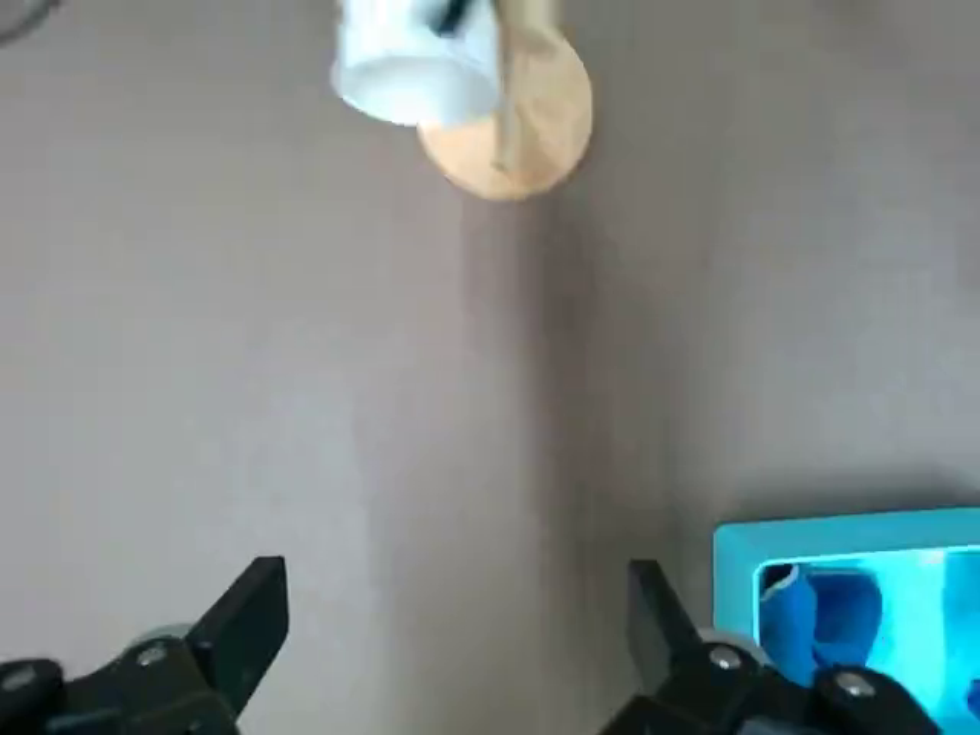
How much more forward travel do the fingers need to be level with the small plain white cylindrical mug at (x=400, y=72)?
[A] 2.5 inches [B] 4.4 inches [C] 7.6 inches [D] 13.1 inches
[C] 7.6 inches
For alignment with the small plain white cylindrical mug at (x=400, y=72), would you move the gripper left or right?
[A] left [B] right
[A] left
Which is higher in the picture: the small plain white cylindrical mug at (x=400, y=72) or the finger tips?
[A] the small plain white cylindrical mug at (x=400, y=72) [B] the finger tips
[A] the small plain white cylindrical mug at (x=400, y=72)
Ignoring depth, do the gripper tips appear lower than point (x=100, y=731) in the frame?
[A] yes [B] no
[B] no
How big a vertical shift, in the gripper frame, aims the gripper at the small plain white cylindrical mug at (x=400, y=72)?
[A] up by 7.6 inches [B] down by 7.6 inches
[A] up by 7.6 inches
